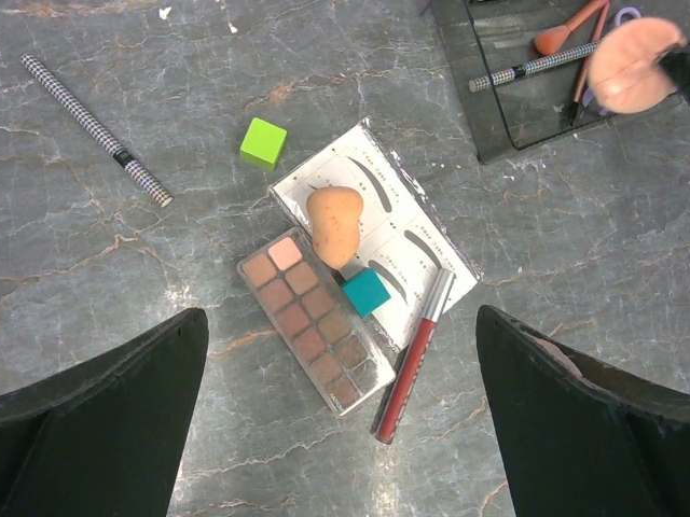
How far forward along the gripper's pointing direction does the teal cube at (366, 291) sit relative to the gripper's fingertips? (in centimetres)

about 10.5 cm

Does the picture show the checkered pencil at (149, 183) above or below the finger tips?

above

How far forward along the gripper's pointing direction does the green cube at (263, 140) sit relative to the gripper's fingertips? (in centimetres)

about 17.8 cm

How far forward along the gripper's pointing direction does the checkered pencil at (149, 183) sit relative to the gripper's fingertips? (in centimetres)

about 15.6 cm

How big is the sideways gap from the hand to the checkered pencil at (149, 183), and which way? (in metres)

left by 0.128 m

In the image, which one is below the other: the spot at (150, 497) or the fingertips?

the spot at (150, 497)

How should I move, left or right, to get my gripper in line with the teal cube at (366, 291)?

right

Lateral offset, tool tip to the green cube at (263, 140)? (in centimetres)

left by 5.2 cm

